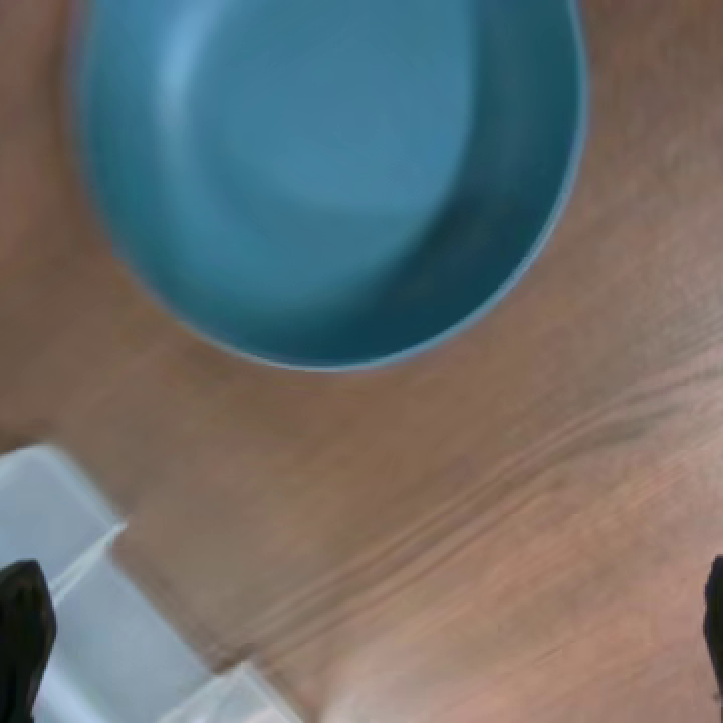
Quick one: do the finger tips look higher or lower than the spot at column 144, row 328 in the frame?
The finger tips are lower in the frame.

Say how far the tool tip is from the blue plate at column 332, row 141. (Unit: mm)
242 mm from the fingertips.

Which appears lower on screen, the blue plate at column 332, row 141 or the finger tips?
In the picture, the finger tips appear lower than the blue plate at column 332, row 141.

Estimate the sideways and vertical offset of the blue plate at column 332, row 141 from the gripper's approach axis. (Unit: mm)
It's 16 mm left and 38 mm up in the gripper's frame.

